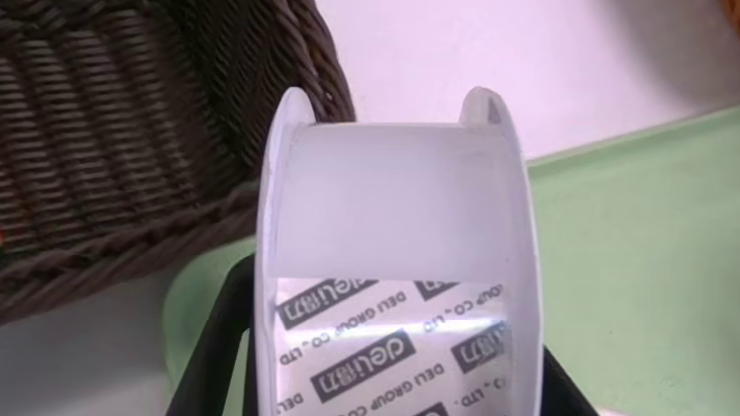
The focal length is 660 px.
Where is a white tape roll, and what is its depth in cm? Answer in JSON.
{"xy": [398, 258], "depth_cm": 12.7}
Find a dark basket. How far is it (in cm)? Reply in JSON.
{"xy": [100, 51], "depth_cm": 32.3}
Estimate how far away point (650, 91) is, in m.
0.34
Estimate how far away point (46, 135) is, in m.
0.31
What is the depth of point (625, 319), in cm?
29.8
